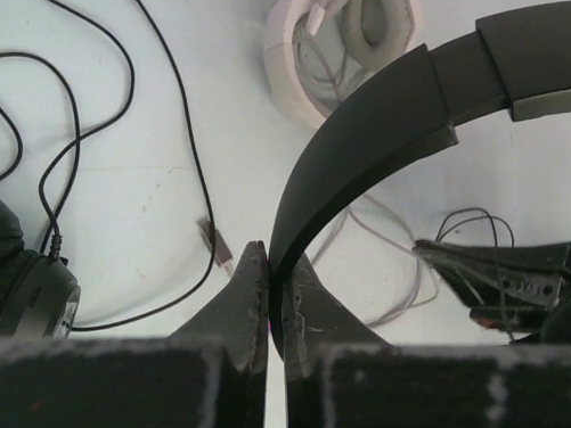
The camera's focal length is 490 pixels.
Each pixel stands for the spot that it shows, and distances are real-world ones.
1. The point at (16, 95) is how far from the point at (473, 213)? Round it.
55 cm
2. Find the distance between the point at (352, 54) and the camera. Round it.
58 cm
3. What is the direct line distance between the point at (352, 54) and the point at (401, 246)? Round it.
24 cm
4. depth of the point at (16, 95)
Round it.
43 cm
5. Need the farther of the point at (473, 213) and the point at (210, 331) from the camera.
the point at (473, 213)
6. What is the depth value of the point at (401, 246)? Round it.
59 cm
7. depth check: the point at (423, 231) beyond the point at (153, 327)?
yes
